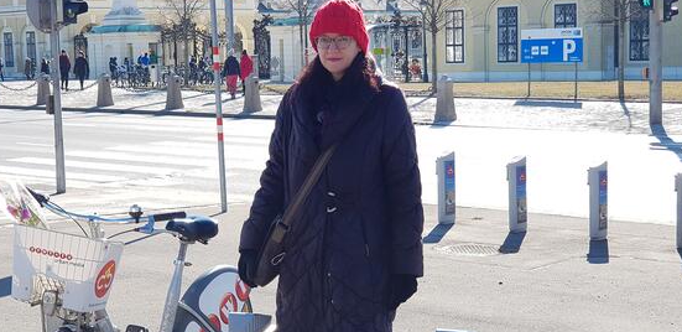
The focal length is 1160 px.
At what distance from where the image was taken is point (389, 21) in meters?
56.8

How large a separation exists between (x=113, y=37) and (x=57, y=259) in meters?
52.6

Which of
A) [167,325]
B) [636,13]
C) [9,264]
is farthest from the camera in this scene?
[636,13]

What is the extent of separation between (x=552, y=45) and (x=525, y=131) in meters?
11.3

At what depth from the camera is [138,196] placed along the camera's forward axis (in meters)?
15.4

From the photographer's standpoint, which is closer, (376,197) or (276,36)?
(376,197)

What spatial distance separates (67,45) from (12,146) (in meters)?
43.2

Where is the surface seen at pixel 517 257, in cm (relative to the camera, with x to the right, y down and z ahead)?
(155, 80, 1020)

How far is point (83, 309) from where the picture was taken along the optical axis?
4.48m

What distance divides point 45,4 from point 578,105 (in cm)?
1861

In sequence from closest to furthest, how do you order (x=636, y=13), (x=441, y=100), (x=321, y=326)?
(x=321, y=326) → (x=441, y=100) → (x=636, y=13)

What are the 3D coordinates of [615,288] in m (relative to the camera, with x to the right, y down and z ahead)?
(2.08, 0.92, 8.80)

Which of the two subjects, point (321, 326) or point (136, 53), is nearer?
point (321, 326)

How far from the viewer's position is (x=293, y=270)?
4.18 m

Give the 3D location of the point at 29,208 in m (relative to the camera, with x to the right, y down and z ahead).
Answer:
(-1.25, 0.17, 4.62)

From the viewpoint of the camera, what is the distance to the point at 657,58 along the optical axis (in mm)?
25002

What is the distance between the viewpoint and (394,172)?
13.6 feet

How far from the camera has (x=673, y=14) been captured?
24.6 metres

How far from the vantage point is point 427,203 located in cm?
1408

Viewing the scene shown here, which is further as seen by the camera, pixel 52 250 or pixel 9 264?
pixel 9 264

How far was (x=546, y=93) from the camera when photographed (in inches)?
1412

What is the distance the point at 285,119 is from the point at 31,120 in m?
28.2

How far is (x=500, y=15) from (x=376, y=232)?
160ft
